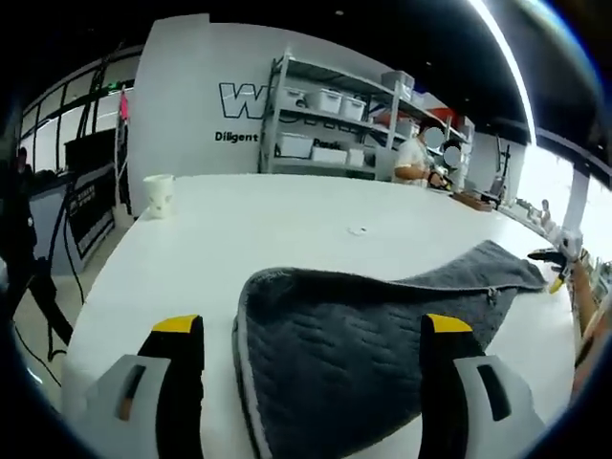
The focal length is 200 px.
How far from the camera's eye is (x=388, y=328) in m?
0.17

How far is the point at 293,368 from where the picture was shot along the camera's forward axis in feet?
0.42

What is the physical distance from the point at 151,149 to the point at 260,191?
2181mm

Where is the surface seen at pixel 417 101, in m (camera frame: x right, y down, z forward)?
(1.654, -1.950, 2.355)

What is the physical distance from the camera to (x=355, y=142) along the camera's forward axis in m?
2.86

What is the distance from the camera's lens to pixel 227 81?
179.9 centimetres

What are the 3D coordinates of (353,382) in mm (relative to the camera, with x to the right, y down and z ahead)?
(33, 118, 120)

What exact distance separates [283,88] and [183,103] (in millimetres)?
1192

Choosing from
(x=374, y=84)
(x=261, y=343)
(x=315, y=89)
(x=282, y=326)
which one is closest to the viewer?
(x=261, y=343)

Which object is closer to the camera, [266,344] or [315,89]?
[266,344]

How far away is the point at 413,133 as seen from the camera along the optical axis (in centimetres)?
251.0

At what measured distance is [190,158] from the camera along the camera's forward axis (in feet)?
6.62

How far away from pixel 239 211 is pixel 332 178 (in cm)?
64.7

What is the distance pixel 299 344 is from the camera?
0.15 metres

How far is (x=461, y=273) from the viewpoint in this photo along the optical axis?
0.28 metres

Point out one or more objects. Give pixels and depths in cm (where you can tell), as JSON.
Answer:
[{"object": "small tag", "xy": [492, 296]}, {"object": "paper cup", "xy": [159, 196], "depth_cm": 32.2}, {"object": "metal shelves", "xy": [330, 129], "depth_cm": 261.5}, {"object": "white table", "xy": [239, 229], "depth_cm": 35.1}, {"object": "small flat scrap", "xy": [357, 230], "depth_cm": 41.5}]

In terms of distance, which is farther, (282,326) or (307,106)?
(307,106)

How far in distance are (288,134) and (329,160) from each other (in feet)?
1.98
